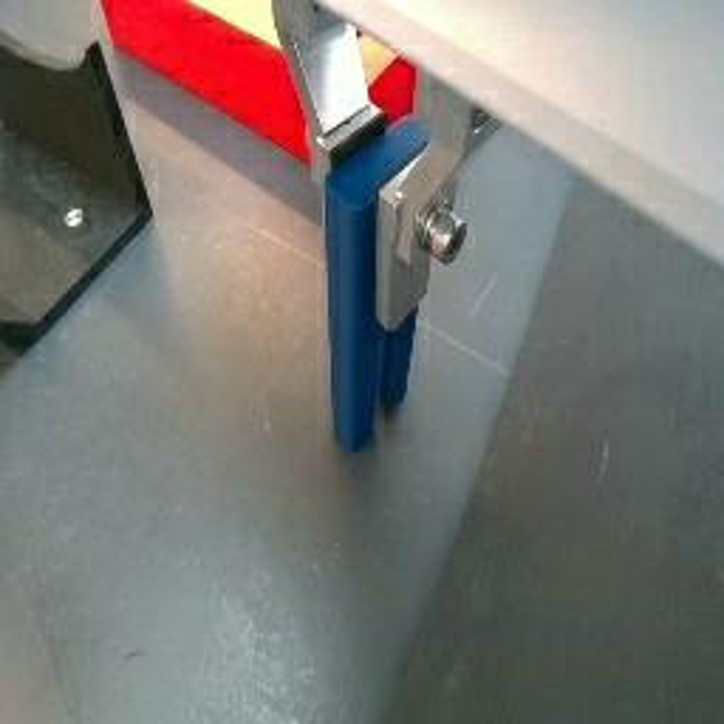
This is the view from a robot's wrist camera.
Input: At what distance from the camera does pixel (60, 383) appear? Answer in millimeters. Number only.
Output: 205
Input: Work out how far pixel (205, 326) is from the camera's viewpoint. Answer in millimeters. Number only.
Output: 223
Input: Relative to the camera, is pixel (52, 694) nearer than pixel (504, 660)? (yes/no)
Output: No.
